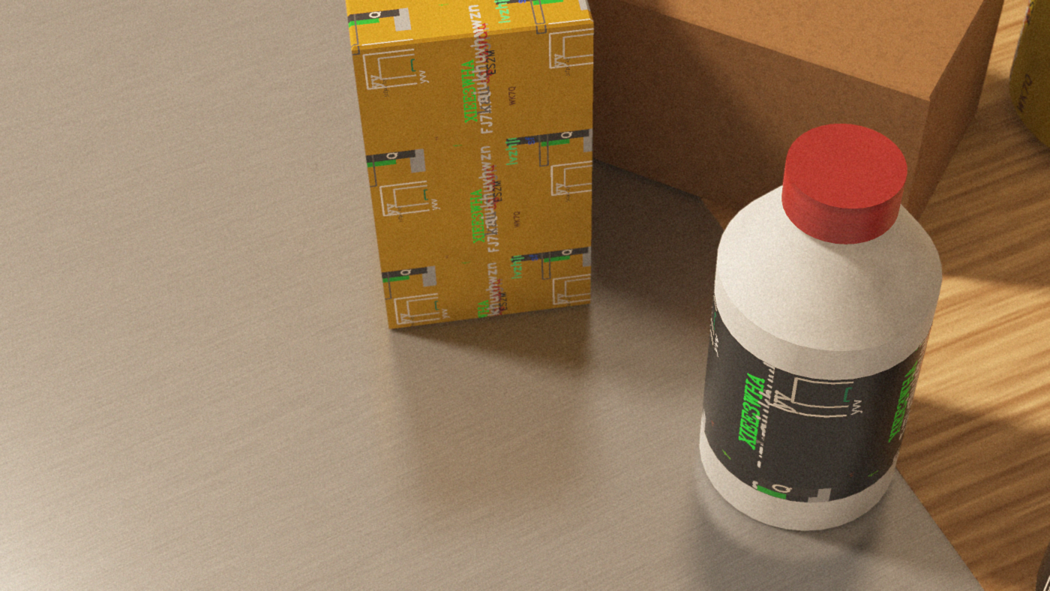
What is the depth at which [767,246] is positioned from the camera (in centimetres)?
42.9

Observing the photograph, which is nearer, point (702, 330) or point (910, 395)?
point (910, 395)

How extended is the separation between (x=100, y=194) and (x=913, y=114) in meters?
0.281

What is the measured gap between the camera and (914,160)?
517mm

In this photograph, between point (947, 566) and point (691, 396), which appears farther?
point (691, 396)

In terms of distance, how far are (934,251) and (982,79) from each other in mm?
166

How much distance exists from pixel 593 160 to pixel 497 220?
9.1cm

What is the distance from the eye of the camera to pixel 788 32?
0.518m

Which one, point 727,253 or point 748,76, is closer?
point 727,253

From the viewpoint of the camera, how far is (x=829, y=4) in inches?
20.71

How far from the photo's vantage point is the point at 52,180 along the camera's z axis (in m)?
0.592

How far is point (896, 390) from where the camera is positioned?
1.468ft

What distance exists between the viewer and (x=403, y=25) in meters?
0.457

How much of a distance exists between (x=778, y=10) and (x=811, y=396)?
0.144 meters

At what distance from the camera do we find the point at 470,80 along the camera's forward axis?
0.466 metres

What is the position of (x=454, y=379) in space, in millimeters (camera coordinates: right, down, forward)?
(-22, 27, 530)

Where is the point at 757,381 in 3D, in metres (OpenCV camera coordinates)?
(0.062, 0.023, 0.446)
